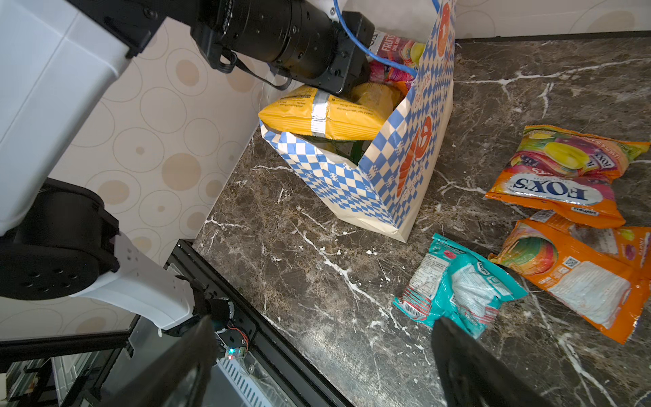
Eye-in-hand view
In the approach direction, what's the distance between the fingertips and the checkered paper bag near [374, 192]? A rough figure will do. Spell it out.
Six inches.
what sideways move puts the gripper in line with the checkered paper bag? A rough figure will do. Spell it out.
Two inches right.
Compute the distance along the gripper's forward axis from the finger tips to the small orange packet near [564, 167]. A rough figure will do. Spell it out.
Ten inches.
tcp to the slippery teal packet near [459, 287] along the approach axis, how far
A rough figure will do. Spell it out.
Seven inches.
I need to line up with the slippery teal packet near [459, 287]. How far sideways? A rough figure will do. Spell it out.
Eight inches right.
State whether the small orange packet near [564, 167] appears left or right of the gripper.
Right.
